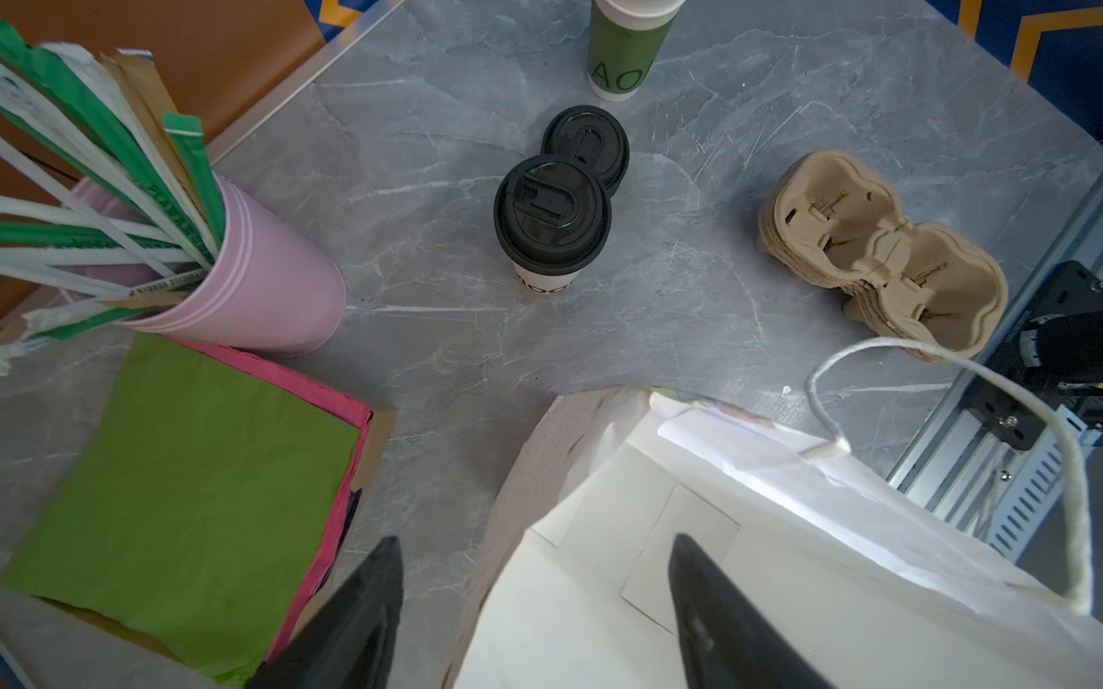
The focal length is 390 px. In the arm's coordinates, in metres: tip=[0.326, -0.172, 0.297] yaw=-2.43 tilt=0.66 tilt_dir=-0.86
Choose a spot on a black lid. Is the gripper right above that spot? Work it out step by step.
Black lid: at (553, 216)
Spot straight below the gripper: (533, 455)
Offset right in the picture ≈ 0.015 m
Offset up in the picture ≈ 0.166 m
Picture right, in the arm's axes = (cos(yaw), sin(yaw)) = (cos(-2.43), sin(-2.43)) = (-0.757, -0.653)
Picture up, in the arm's axes = (-sin(yaw), cos(yaw)) = (0.653, -0.757)
Move = offset right × picture right + offset up × picture up = 0.015 × (-0.757, -0.653) + 0.166 × (0.653, -0.757) = (0.097, -0.135) m
New position = tip + move = (0.326, -0.172) + (0.097, -0.135) = (0.423, -0.307) m
Distance to move = √(0.097² + (-0.135)²) = 0.166 m
Lined up (within 0.02 m)? 0.166 ≥ 0.02, so no
